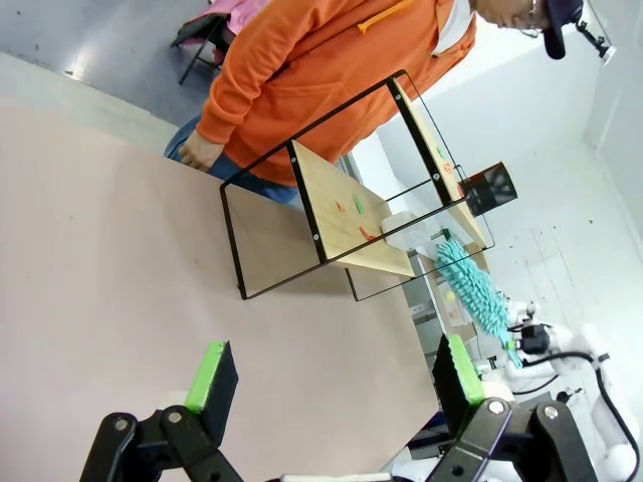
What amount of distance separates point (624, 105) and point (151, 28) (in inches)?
146.84

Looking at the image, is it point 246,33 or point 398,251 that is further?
point 398,251

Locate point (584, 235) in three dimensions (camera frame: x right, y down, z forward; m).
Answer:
(2.694, -0.249, 3.163)

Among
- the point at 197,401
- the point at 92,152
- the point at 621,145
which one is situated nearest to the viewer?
the point at 197,401

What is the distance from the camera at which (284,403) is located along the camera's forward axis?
526mm

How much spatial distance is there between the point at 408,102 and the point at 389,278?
31.18 inches

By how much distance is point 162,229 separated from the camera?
47.1cm

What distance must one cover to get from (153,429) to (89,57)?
7.027 feet

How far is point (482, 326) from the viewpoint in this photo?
862 mm

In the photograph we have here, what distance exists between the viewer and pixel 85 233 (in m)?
0.361

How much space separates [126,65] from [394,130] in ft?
6.660

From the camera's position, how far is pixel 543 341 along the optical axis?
0.881 m

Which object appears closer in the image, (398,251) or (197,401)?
(197,401)

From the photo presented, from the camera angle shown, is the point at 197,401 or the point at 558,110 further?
the point at 558,110

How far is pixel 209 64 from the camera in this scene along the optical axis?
2303mm

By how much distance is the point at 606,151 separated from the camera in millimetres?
2903

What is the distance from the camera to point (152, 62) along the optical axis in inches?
72.49

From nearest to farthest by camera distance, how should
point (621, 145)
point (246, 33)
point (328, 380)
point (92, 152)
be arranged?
point (92, 152), point (246, 33), point (328, 380), point (621, 145)

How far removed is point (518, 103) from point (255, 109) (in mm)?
2986

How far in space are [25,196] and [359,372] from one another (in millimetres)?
691

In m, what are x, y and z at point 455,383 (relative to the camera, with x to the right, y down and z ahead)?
(0.045, 0.044, 0.117)

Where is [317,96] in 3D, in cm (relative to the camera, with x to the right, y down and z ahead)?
(-1.9, -29.2, 60.9)

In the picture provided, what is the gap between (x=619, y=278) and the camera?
2.865 meters
